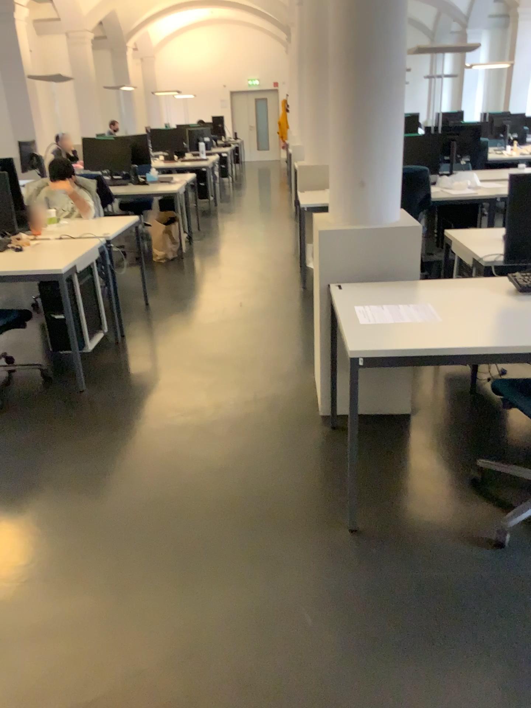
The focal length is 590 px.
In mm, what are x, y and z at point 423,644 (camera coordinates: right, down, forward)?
(464, 871, 1716)

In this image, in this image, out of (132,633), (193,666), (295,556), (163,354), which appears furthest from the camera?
(163,354)

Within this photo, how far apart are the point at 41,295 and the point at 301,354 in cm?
162

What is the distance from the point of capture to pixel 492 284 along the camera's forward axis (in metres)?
2.51

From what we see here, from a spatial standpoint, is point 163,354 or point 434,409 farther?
point 163,354

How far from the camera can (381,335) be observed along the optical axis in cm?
208

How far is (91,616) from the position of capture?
1.87m

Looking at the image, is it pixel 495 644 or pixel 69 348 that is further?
pixel 69 348

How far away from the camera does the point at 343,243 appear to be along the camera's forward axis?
8.88 ft

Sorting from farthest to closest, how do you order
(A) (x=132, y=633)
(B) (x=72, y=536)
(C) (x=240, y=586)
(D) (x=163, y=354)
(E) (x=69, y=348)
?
(D) (x=163, y=354) > (E) (x=69, y=348) > (B) (x=72, y=536) > (C) (x=240, y=586) > (A) (x=132, y=633)

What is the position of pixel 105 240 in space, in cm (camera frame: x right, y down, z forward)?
(-104, -69, 384)

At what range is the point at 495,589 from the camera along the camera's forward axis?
1903 mm

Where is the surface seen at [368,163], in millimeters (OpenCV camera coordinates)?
(460, -813, 2609)

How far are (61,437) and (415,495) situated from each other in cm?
174

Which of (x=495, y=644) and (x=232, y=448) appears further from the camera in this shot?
(x=232, y=448)

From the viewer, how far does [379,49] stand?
248 cm

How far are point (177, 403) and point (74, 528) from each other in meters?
1.07

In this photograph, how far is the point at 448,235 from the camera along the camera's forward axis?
11.2 ft

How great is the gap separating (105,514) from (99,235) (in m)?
2.09

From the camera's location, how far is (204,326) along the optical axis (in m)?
4.41

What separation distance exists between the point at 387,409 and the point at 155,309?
251cm

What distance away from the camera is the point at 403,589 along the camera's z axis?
6.30 ft

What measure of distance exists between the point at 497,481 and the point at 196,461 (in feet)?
4.29
